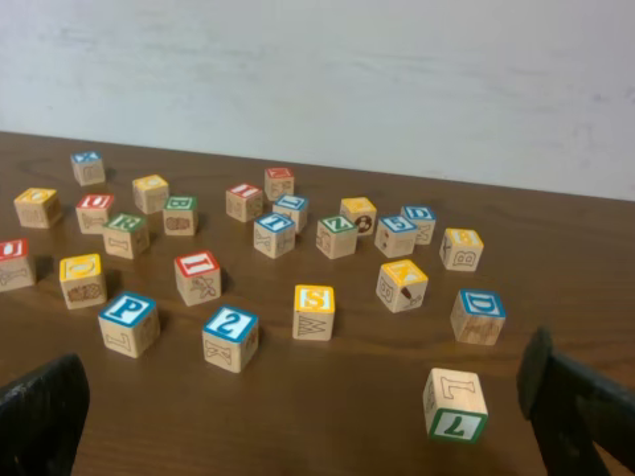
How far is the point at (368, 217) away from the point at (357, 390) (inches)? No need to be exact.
I get 8 inches.
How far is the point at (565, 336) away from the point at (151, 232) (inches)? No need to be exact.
I get 16 inches.
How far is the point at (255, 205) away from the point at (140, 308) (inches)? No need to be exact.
I get 8 inches.
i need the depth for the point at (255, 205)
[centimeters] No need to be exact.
47 centimeters from the camera.
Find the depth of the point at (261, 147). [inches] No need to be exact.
It's about 24 inches away.
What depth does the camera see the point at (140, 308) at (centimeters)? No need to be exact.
About 30 centimeters from the camera.
